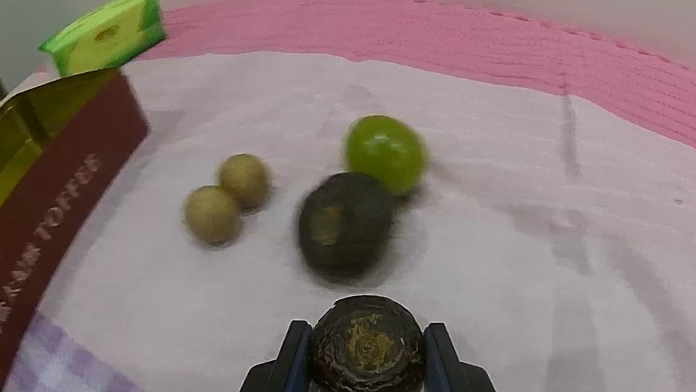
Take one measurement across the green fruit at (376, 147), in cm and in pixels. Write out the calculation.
True size: about 3.5 cm
Edge pixels: (348, 133), (424, 172)
Size in pixels = sqrt((424 - 348)^2 + (172 - 133)^2) = 85 px
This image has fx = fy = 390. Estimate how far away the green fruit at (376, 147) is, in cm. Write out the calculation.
Distance from the camera = focal length * true size / size in pixels = 390 * 3.5 / 85 = 16.1 cm
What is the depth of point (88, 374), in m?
0.120
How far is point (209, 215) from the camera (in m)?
0.148
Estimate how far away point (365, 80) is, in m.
0.237
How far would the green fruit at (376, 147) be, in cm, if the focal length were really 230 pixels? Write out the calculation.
Distance from the camera = focal length * true size / size in pixels = 230 * 3.5 / 85 = 9.5 cm
